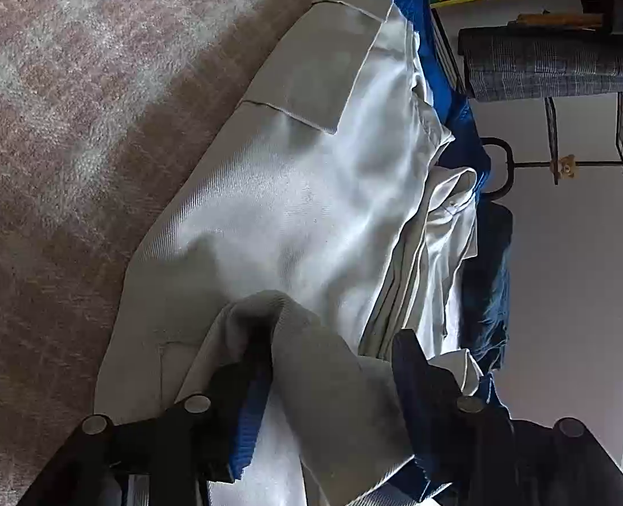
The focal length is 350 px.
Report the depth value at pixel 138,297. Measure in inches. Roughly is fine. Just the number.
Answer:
4
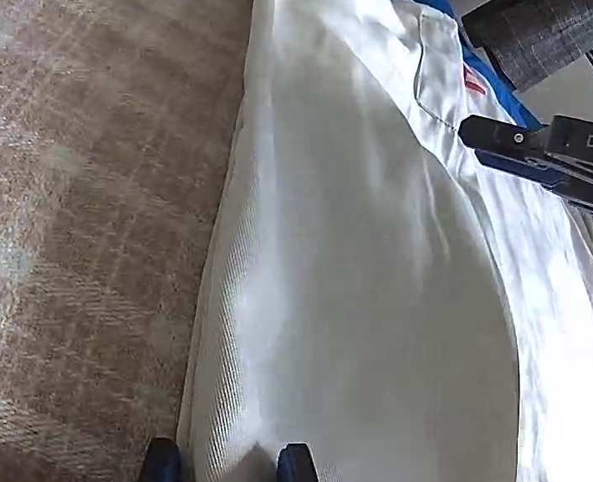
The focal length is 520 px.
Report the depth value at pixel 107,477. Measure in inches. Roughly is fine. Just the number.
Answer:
4
